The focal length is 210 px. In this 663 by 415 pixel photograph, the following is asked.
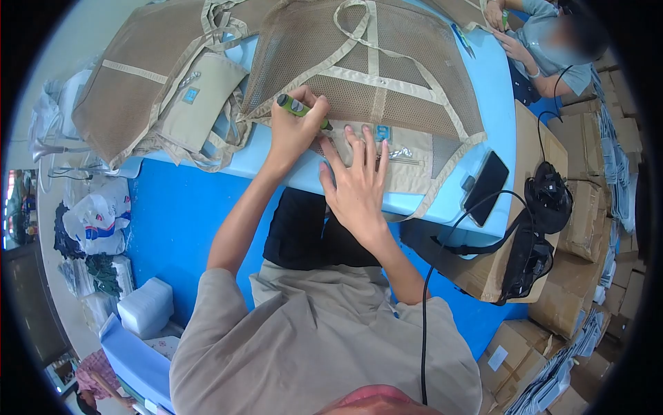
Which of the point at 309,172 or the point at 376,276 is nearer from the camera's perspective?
the point at 309,172

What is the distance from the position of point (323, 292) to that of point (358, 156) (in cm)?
32.5

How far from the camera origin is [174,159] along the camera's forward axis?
0.331 metres

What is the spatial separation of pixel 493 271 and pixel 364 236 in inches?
16.15

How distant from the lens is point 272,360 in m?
0.229

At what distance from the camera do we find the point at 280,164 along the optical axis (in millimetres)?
308

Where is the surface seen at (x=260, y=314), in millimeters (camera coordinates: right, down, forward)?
(-120, 184, 331)

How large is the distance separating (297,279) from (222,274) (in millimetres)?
212

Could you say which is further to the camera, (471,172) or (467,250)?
(467,250)

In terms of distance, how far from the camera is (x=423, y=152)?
1.172 ft

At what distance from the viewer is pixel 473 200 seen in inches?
14.28

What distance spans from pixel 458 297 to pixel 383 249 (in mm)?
1333

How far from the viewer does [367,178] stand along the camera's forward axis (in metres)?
0.327

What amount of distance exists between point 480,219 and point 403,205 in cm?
19.0

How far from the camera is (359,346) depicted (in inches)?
12.93

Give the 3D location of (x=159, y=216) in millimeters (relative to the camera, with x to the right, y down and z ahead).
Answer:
(-1132, 39, 1094)

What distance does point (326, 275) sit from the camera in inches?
20.21

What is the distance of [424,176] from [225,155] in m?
0.371

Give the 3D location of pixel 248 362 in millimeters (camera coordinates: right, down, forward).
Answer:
(-103, 197, 209)

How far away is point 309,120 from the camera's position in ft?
0.923
